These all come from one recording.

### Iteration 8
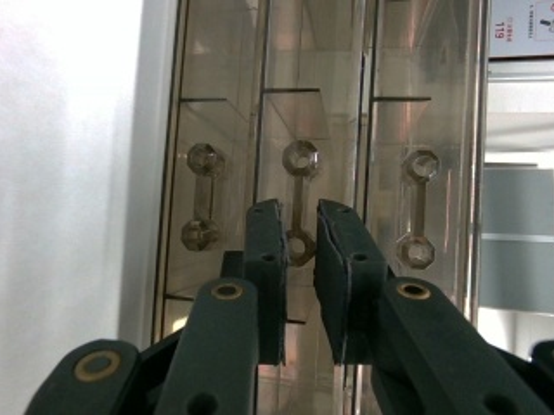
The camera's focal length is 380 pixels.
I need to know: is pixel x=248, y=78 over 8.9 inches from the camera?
nope
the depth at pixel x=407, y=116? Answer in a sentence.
The distance between the lens and pixel x=407, y=116 is 3.9 inches.

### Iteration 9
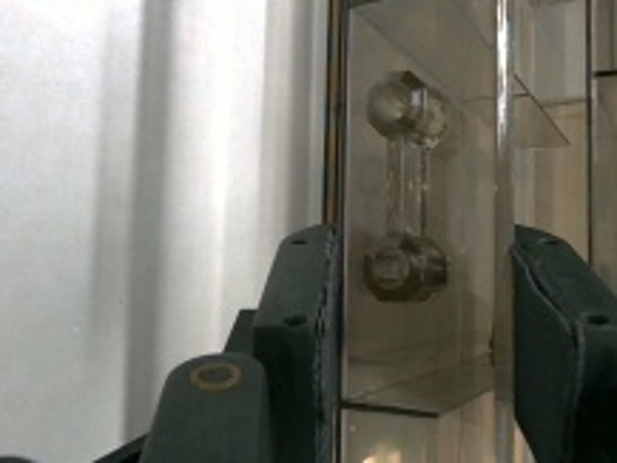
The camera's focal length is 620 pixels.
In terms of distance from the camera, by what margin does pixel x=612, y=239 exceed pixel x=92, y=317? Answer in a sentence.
Pixel x=612, y=239 is more remote from the camera than pixel x=92, y=317 by 0.9 inches.
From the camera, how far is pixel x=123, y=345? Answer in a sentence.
From where the picture was taken, pixel x=123, y=345 is about 4.4 inches away.
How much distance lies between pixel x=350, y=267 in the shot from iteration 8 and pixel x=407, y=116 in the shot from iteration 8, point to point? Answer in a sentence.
The actual distance between pixel x=350, y=267 in the shot from iteration 8 and pixel x=407, y=116 in the shot from iteration 8 is close to 1.8 inches.
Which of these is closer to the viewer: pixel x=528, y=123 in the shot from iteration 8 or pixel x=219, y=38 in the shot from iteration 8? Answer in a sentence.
Checking pixel x=528, y=123 in the shot from iteration 8 against pixel x=219, y=38 in the shot from iteration 8, the one with less depth is pixel x=219, y=38 in the shot from iteration 8.
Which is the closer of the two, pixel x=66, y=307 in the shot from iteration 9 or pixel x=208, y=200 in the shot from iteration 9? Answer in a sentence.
Of pixel x=66, y=307 in the shot from iteration 9 and pixel x=208, y=200 in the shot from iteration 9, the shallower in depth is pixel x=66, y=307 in the shot from iteration 9.
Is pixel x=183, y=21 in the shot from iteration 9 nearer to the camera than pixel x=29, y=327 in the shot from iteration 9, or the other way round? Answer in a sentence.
For pixel x=29, y=327 in the shot from iteration 9 versus pixel x=183, y=21 in the shot from iteration 9, closer to the camera is pixel x=29, y=327 in the shot from iteration 9.
